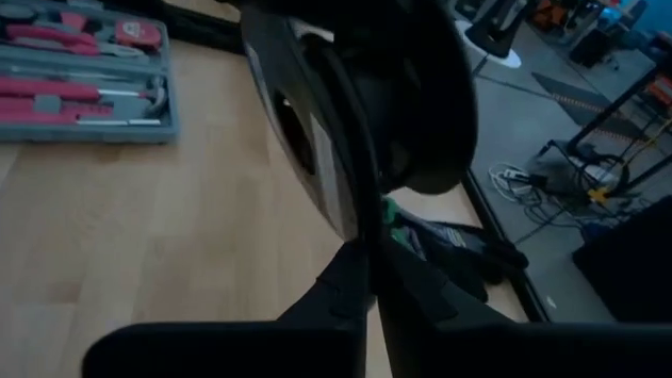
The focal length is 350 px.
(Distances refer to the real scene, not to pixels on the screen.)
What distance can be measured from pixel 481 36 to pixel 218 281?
1.853m

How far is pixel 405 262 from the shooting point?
83mm

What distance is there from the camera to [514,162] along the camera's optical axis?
2.578m

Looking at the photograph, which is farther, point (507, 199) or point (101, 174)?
point (507, 199)

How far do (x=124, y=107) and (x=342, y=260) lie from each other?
0.441 meters

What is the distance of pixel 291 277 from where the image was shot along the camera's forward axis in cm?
38.0

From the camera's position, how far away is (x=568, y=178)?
2.667 m

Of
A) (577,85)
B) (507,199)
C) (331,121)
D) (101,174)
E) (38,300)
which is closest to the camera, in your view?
(331,121)

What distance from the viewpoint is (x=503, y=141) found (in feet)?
9.002

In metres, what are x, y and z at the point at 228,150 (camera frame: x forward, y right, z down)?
(0.464, -0.144, -0.051)

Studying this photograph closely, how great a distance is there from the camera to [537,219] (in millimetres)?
2175

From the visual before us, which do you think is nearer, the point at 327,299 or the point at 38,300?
the point at 327,299

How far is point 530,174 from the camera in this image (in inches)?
98.74

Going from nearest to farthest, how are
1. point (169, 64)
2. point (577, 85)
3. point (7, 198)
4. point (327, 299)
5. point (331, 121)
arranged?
point (327, 299), point (331, 121), point (7, 198), point (169, 64), point (577, 85)

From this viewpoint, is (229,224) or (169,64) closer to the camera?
(229,224)

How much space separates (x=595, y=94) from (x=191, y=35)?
5548mm

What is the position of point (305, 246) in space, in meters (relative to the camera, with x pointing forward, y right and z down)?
(0.412, -0.037, 0.069)

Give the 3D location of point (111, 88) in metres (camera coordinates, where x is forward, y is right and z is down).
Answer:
(0.433, -0.282, -0.125)

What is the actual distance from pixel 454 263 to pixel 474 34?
66.73 inches

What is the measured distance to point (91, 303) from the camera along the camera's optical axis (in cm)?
29.4

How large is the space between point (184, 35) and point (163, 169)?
0.294m

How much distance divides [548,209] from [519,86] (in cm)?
197.8

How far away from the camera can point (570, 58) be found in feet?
16.923
